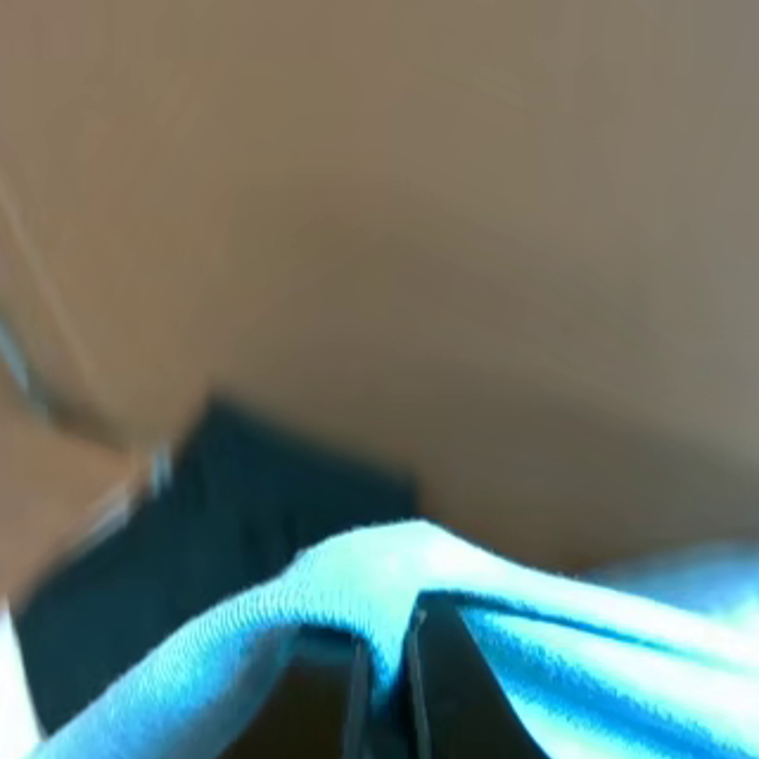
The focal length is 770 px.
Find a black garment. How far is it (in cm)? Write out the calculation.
Position in the image: (264, 492)
Edge pixels: (19, 635), (326, 451)
Size in pixels = sqrt((326 - 19)^2 + (635 - 451)^2) = 358 px
Actual size ≈ 22.0 cm
Depth = focal length * actual size / size in pixels = 770 * 22.0 / 358 = 47.3 cm
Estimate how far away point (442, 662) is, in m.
0.069
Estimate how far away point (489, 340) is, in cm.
41.1
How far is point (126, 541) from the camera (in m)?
0.467
